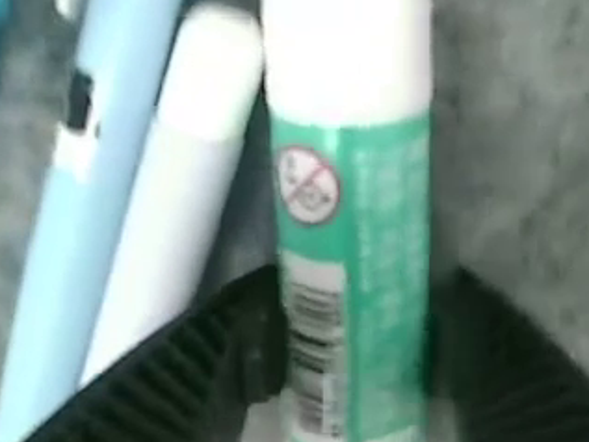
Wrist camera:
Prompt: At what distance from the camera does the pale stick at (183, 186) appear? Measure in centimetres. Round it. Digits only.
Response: 11

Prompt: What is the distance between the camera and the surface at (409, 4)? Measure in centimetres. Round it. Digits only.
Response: 9

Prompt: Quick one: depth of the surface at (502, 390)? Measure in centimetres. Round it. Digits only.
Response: 10

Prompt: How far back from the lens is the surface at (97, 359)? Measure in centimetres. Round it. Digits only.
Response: 12

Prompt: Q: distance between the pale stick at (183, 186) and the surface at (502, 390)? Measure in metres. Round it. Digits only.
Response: 0.05

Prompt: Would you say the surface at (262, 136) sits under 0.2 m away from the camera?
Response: yep

